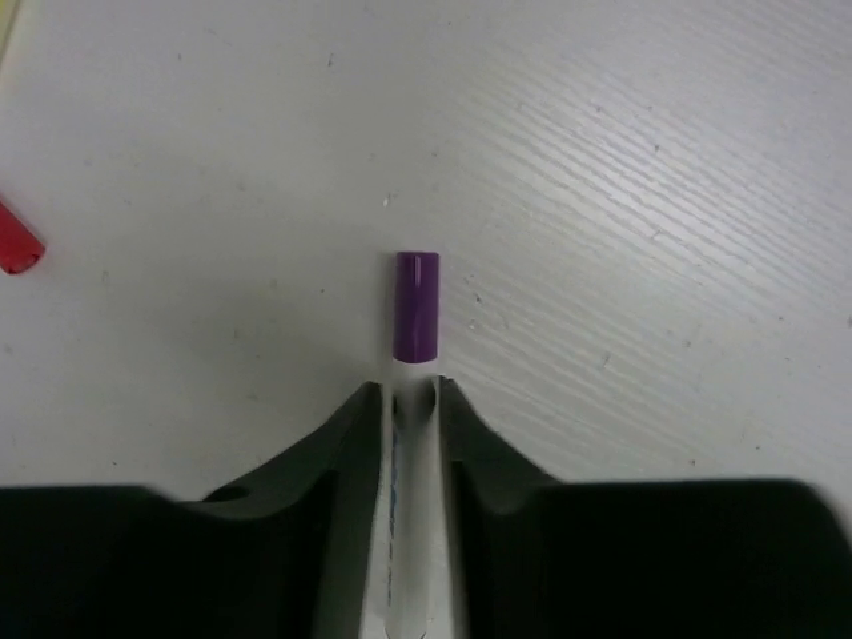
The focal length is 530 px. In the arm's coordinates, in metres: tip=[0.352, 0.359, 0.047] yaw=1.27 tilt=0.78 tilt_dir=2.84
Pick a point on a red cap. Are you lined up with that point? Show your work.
Red cap: at (21, 249)
Spot straight below the gripper: (411, 383)
Offset right in the image ≈ -0.114 m
Offset up in the image ≈ 0.042 m
Image right, in the arm's axes = (cos(yaw), sin(yaw)) = (cos(1.27), sin(1.27)) = (0.296, 0.955)
Image up, in the arm's axes = (-sin(yaw), cos(yaw)) = (-0.955, 0.296)
Move = offset right × image right + offset up × image up = -0.114 × (0.296, 0.955) + 0.042 × (-0.955, 0.296) = (-0.074, -0.096) m
Target = tip + move = (0.352, 0.359) + (-0.074, -0.096) = (0.278, 0.263) m
Length of the move = √((-0.074)² + (-0.096)²) = 0.121 m
Lined up (within 0.02 m)? 0.121 ≥ 0.02, so no
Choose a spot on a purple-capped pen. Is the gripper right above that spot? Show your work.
Purple-capped pen: at (416, 473)
Spot straight below the gripper: (411, 383)
Offset right in the image ≈ 0.000 m
Offset up in the image ≈ -0.030 m
Image right, in the arm's axes = (cos(yaw), sin(yaw)) = (cos(1.27), sin(1.27)) = (0.296, 0.955)
Image up, in the arm's axes = (-sin(yaw), cos(yaw)) = (-0.955, 0.296)
Move = offset right × image right + offset up × image up = 0.000 × (0.296, 0.955) + (-0.030) × (-0.955, 0.296) = (0.029, -0.009) m
Target = tip + move = (0.352, 0.359) + (0.029, -0.009) = (0.381, 0.350) m
Length of the move = √(0.029² + (-0.009)²) = 0.030 m
Lined up (within 0.02 m)? 0.030 ≥ 0.02, so no
